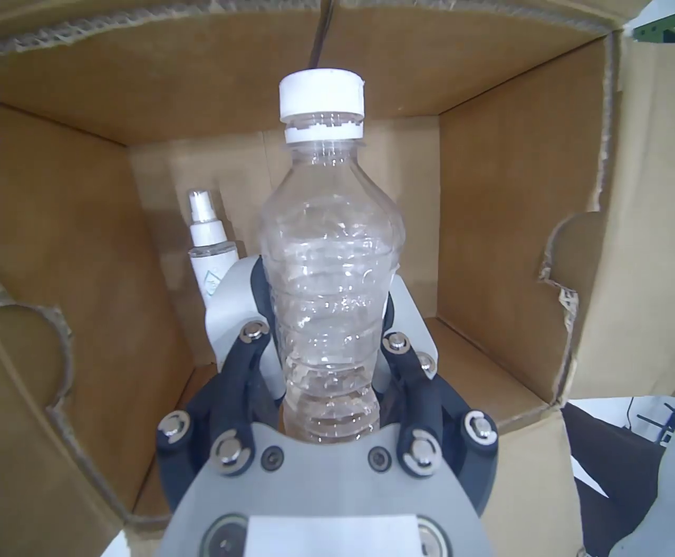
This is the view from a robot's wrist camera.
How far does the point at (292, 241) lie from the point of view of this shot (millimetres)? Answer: 86mm
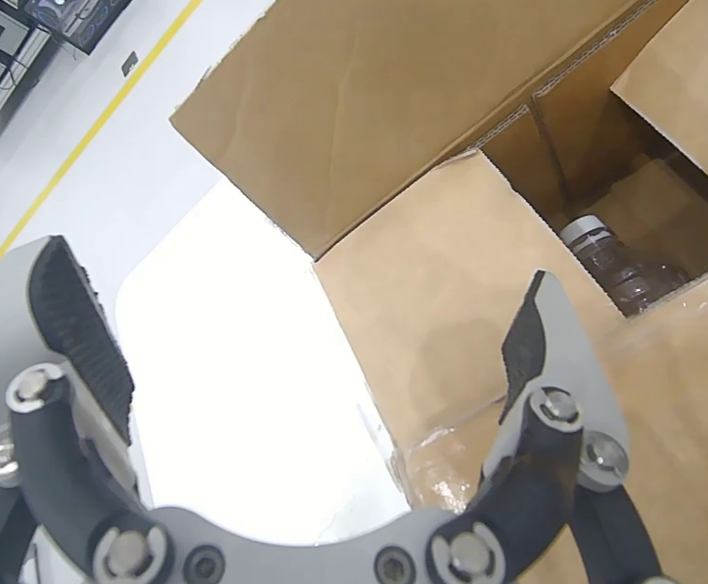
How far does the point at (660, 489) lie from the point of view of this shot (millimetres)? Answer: 179mm
